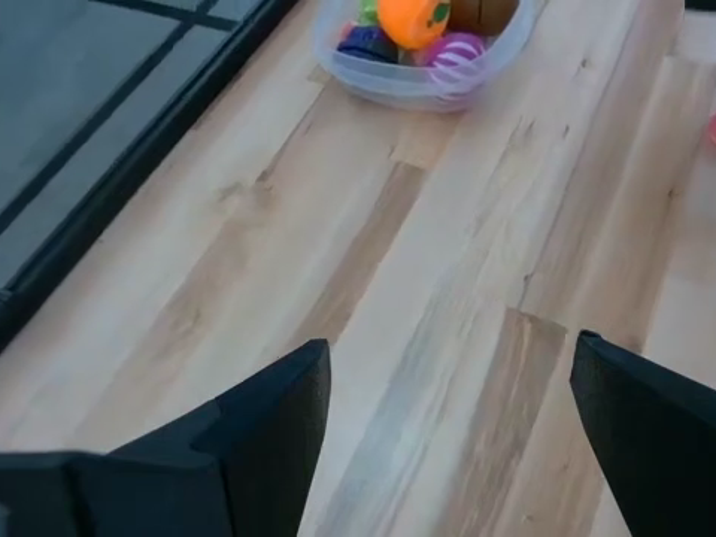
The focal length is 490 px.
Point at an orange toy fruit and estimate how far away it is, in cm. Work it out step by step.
Position in the image: (413, 27)
Endpoints: (381, 25), (446, 25)
Apparent size = 446 − 381 = 65 px
Real size ≈ 5.0 cm
Distance = focal length × real size ÷ apparent size = 490 × 5.0 ÷ 65 = 37.7 cm
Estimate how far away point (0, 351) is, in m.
0.347
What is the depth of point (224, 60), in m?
0.452
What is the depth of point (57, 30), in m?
2.074
